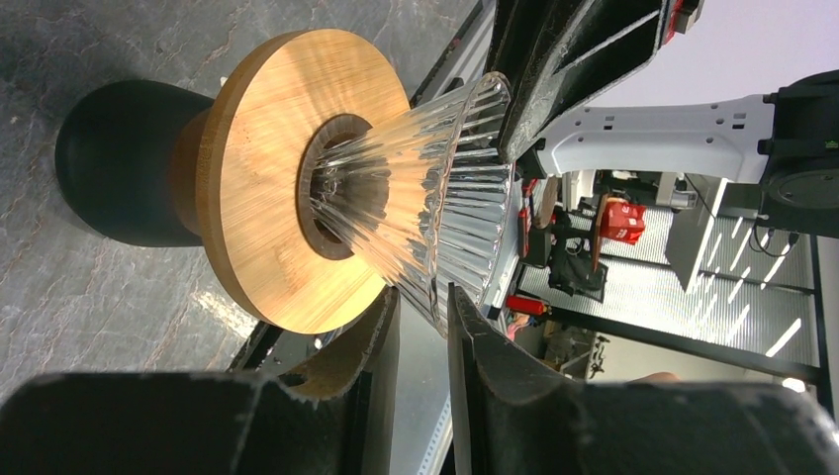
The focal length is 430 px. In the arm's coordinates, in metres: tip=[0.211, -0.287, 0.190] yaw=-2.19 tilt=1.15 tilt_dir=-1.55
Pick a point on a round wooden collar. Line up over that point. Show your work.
Round wooden collar: at (316, 76)
Going straight down, the gripper lands at: (324, 269)
Gap right in the picture ≈ 0.001 m
Gap up in the picture ≈ 0.072 m
Picture right, in the arm's axes = (cos(yaw), sin(yaw)) = (cos(-2.19), sin(-2.19)) = (-0.580, -0.814)
Picture up, in the arm's axes = (-sin(yaw), cos(yaw)) = (0.814, -0.580)
Move = gap right · picture right + gap up · picture up = 0.001 · (-0.580, -0.814) + 0.072 · (0.814, -0.580) = (0.058, -0.043) m
Goal = tip + move = (0.211, -0.287) + (0.058, -0.043) = (0.269, -0.330) m
Distance to move = √(0.058² + (-0.043)²) = 0.072 m
Lined up to begin with (within 0.02 m)? 0.072 ≥ 0.02, so no
